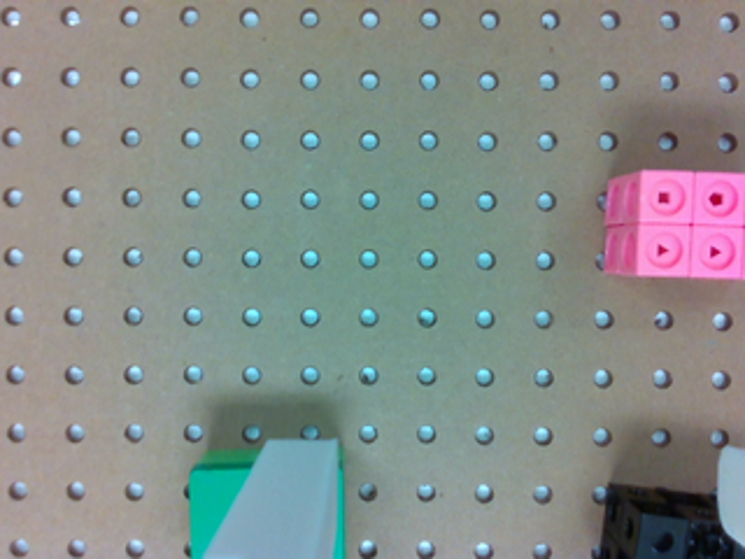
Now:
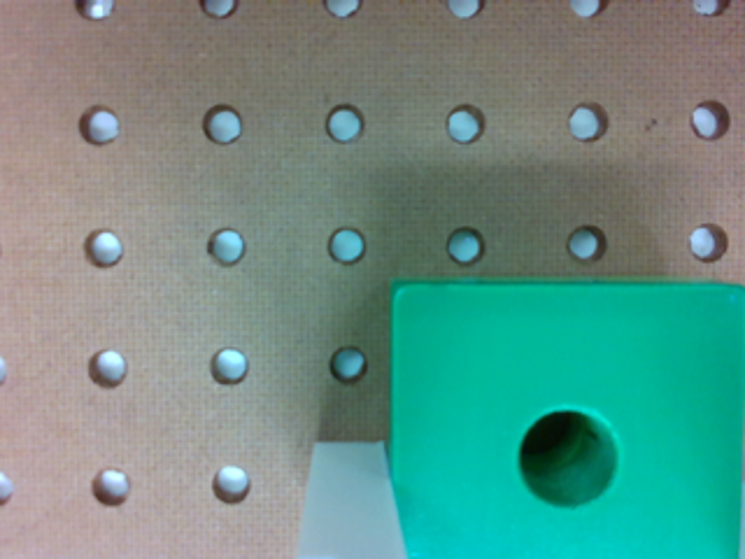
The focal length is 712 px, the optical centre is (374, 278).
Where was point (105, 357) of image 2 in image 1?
[75, 485]
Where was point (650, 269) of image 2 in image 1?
[341, 445]
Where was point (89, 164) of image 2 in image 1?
[69, 392]
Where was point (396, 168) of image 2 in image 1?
[218, 396]
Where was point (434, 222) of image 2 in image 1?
[236, 421]
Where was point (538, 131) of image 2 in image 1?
[287, 379]
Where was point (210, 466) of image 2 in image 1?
[125, 539]
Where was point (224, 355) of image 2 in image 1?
[133, 484]
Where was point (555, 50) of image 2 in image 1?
[294, 341]
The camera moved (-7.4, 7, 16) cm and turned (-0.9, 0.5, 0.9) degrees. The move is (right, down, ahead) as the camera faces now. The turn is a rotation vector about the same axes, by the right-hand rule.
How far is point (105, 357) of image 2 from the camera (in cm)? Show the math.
Same point in image 1: (75, 485)
Lens distortion: small
Without the rotation = (75, 485) rotated by (0.9, -0.5, -0.9) degrees = (72, 478)
Parallax in y = 478 - 357 = 121 px
Pixels from centre = 478 - 278 = 200 px
Depth = (focal length * move down - pixels from centre * move ahead) / parallax = (712 * 7 - 200 * 16) / 121 = (4984 - 3200) / 121 = 1784 / 121 = 14.7 cm
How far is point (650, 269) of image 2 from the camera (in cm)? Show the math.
Same point in image 1: (341, 445)
Lens distortion: small
Without the rotation = (341, 445) rotated by (0.9, -0.5, -0.9) degrees = (337, 434)
Parallax in x = 337 - 650 = -313 px
Pixels from centre = 337 - 374 = -37 px
Depth = (focal length * move right - pixels from centre * move ahead) / parallax = (712 * (-7.4) - (-37) * 16) / (-313) = (-5268.8 - (-592)) / (-313) = -4676.8 / (-313) = 14.9 cm
